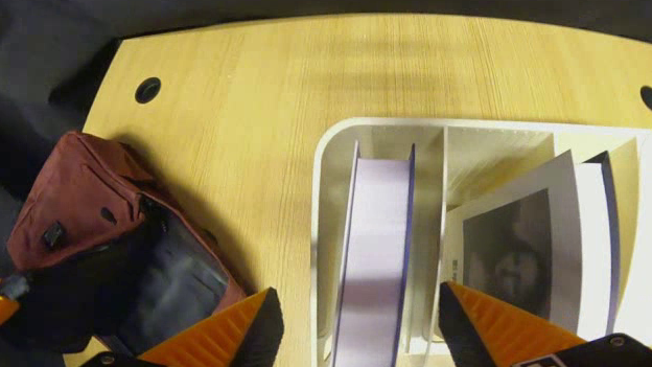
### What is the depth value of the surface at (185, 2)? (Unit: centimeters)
41.4 centimeters

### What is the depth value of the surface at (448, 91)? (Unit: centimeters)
41.1 centimeters

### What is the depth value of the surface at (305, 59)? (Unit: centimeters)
46.6 centimeters

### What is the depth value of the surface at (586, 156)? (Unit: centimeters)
22.6 centimeters

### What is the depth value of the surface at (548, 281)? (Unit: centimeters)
15.4 centimeters

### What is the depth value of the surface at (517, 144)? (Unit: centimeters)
23.0 centimeters

